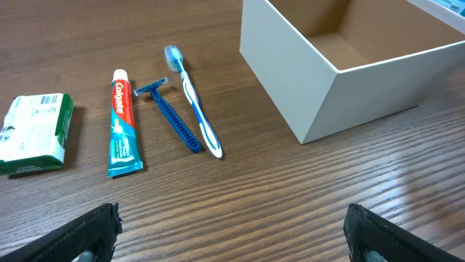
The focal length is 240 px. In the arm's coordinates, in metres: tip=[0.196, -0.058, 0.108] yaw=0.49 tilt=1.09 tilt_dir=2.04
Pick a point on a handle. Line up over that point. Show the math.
Handle: at (208, 135)
Spot straight below the gripper: (227, 260)
Offset right in the picture ≈ -0.023 m
Offset up in the picture ≈ 0.119 m
Picture right, in the arm's axes = (cos(yaw), sin(yaw)) = (cos(0.49), sin(0.49)) = (0.882, 0.471)
Picture up, in the arm's axes = (-sin(yaw), cos(yaw)) = (-0.471, 0.882)
Move = offset right × picture right + offset up × picture up = -0.023 × (0.882, 0.471) + 0.119 × (-0.471, 0.882) = (-0.076, 0.094) m
New position = tip + move = (0.196, -0.058) + (-0.076, 0.094) = (0.120, 0.036) m
Length of the move = √((-0.076)² + 0.094²) = 0.121 m
Lined up already (within 0.02 m)? 0.121 ≥ 0.02, so no
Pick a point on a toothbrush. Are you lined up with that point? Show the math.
Toothbrush: at (173, 54)
Spot straight below the gripper: (227, 260)
Offset right in the picture ≈ -0.078 m
Offset up in the picture ≈ 0.240 m
Picture right, in the arm's axes = (cos(yaw), sin(yaw)) = (cos(0.49), sin(0.49)) = (0.882, 0.471)
Picture up, in the arm's axes = (-sin(yaw), cos(yaw)) = (-0.471, 0.882)
Move = offset right × picture right + offset up × picture up = -0.078 × (0.882, 0.471) + 0.240 × (-0.471, 0.882) = (-0.182, 0.175) m
New position = tip + move = (0.196, -0.058) + (-0.182, 0.175) = (0.014, 0.117) m
Length of the move = √((-0.182)² + 0.175²) = 0.252 m
Lined up (within 0.02 m)? 0.252 ≥ 0.02, so no
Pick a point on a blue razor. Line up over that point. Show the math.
Blue razor: at (178, 124)
Spot straight below the gripper: (227, 260)
Offset right in the picture ≈ -0.058 m
Offset up in the picture ≈ 0.134 m
Picture right, in the arm's axes = (cos(yaw), sin(yaw)) = (cos(0.49), sin(0.49)) = (0.882, 0.471)
Picture up, in the arm's axes = (-sin(yaw), cos(yaw)) = (-0.471, 0.882)
Move = offset right × picture right + offset up × picture up = -0.058 × (0.882, 0.471) + 0.134 × (-0.471, 0.882) = (-0.114, 0.091) m
New position = tip + move = (0.196, -0.058) + (-0.114, 0.091) = (0.082, 0.033) m
Length of the move = √((-0.114)² + 0.091²) = 0.146 m
Lined up already (within 0.02 m)? 0.146 ≥ 0.02, so no
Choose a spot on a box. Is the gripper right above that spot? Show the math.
Box: at (347, 57)
Spot straight below the gripper: (227, 260)
Offset right in the picture ≈ 0.179 m
Offset up in the picture ≈ 0.275 m
Picture right, in the arm's axes = (cos(yaw), sin(yaw)) = (cos(0.49), sin(0.49)) = (0.882, 0.471)
Picture up, in the arm's axes = (-sin(yaw), cos(yaw)) = (-0.471, 0.882)
Move = offset right × picture right + offset up × picture up = 0.179 × (0.882, 0.471) + 0.275 × (-0.471, 0.882) = (0.028, 0.327) m
New position = tip + move = (0.196, -0.058) + (0.028, 0.327) = (0.224, 0.269) m
Length of the move = √(0.028² + 0.327²) = 0.328 m
Lined up (within 0.02 m)? 0.328 ≥ 0.02, so no
